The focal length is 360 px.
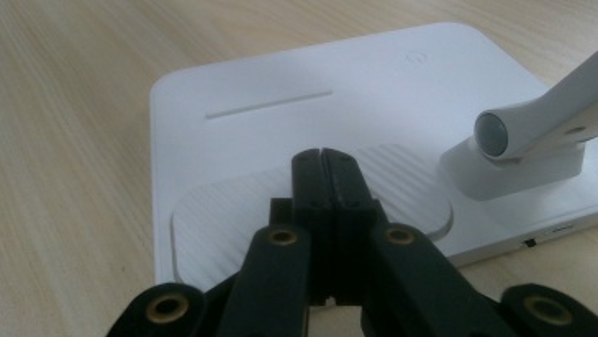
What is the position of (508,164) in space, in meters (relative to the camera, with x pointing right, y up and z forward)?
(0.072, 0.002, 0.124)

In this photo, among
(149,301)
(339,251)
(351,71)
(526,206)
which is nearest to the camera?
(149,301)

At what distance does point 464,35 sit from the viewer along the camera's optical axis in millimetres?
191

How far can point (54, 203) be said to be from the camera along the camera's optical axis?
14.2 centimetres

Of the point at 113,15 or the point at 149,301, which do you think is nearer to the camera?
the point at 149,301

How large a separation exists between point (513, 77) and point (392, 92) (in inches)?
2.40

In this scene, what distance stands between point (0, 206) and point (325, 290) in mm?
140

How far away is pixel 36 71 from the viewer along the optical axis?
19.1cm

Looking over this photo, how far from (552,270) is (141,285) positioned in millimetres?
141

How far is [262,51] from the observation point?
0.203 metres

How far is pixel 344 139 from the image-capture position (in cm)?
14.2

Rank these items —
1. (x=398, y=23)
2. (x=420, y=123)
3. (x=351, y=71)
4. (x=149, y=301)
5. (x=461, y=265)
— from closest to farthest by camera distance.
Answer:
(x=149, y=301) < (x=461, y=265) < (x=420, y=123) < (x=351, y=71) < (x=398, y=23)

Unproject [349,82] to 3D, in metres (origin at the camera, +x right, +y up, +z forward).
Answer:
(0.024, 0.041, 0.169)

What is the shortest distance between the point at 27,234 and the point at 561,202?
0.198 metres

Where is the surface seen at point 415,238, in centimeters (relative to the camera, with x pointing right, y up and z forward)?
(2.2, -1.3, 7.0)

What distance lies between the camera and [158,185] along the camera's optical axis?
129 mm

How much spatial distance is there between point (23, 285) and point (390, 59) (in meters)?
0.180

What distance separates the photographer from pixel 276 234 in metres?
0.073

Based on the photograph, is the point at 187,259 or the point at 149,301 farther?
the point at 187,259

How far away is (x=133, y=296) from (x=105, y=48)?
155 mm

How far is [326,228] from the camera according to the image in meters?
0.080

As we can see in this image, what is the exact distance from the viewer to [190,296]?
2.31 inches
